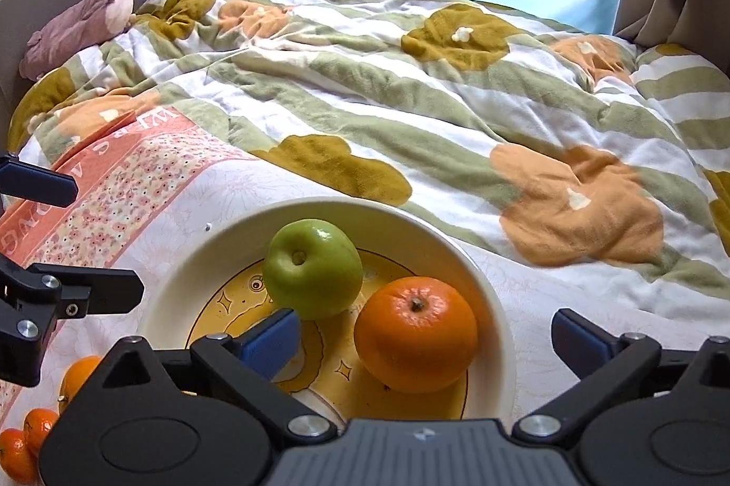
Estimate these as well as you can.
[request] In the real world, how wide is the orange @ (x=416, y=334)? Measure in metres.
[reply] Looks like 0.056 metres.
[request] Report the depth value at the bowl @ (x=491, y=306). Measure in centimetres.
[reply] 19.0 centimetres.
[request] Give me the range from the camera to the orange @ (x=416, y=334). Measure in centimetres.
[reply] The camera is 16.4 centimetres from the orange @ (x=416, y=334).
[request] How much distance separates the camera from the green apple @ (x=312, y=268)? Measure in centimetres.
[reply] 18.3 centimetres or so.
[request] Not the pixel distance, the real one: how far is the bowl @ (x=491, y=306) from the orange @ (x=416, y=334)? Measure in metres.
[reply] approx 0.046 metres
